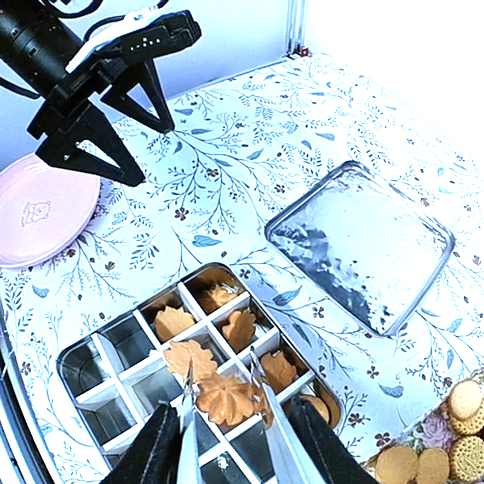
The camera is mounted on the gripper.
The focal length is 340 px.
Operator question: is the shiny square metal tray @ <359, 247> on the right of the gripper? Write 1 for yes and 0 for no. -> 1
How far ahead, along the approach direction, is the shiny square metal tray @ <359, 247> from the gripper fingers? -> 0.270 metres.
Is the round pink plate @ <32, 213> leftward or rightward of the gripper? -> Left.
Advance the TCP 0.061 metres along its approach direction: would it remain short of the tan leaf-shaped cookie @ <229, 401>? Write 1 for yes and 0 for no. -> 1
